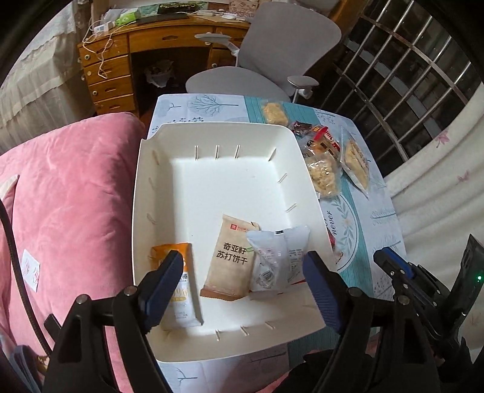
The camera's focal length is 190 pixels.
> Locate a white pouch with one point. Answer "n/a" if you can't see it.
(272, 257)
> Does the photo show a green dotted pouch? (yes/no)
no
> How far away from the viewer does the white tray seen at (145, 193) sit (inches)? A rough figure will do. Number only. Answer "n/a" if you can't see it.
9
